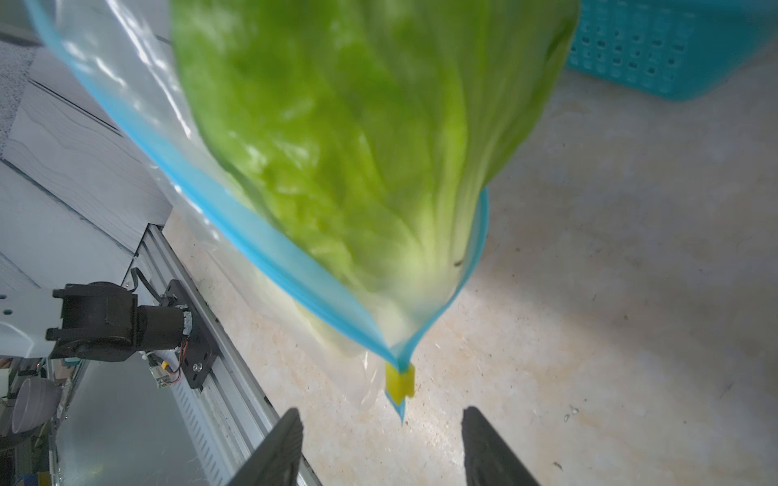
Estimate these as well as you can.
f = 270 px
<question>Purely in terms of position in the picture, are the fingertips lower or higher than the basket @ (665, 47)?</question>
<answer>lower</answer>
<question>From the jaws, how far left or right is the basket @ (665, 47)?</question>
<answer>right: 5.9 in</answer>
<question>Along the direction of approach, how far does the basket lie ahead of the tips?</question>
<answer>~4.6 in</answer>
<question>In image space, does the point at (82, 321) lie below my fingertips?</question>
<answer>no</answer>
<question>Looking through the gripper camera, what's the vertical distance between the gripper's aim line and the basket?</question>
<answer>up: 4.6 in</answer>
